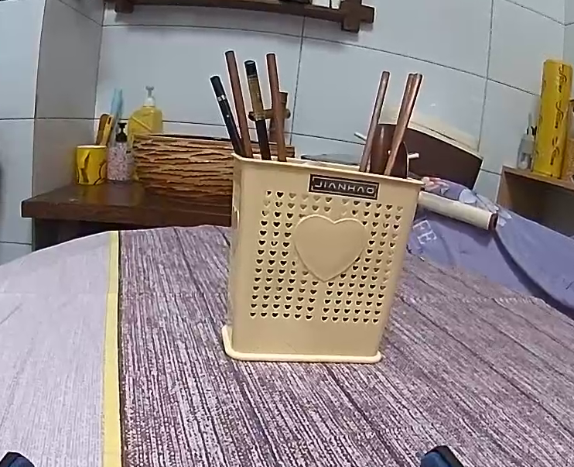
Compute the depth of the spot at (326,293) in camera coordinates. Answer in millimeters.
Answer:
359
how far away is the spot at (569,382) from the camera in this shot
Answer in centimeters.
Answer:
39.3
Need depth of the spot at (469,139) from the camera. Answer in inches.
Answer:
48.3
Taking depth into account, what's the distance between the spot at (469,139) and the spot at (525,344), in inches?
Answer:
34.5
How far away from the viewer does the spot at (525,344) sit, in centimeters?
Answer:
47.3
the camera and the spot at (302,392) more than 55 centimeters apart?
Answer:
nope
